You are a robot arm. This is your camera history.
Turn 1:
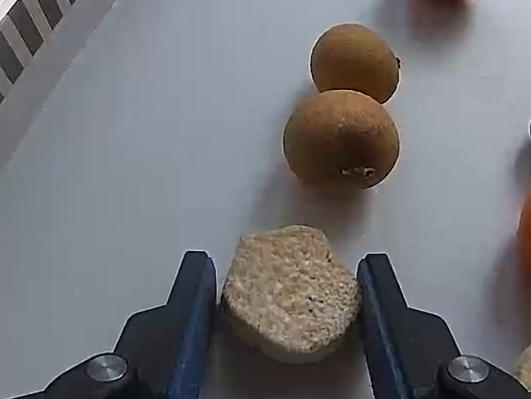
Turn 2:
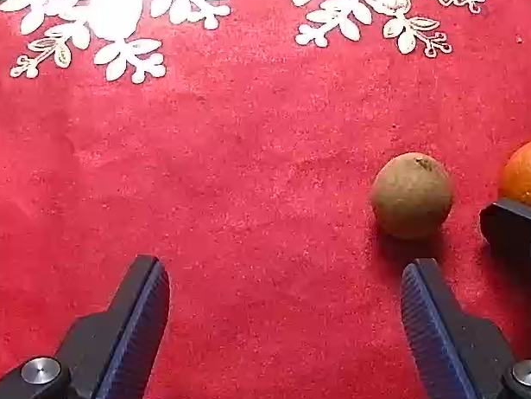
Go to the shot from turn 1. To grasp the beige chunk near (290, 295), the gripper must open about 1 inch.
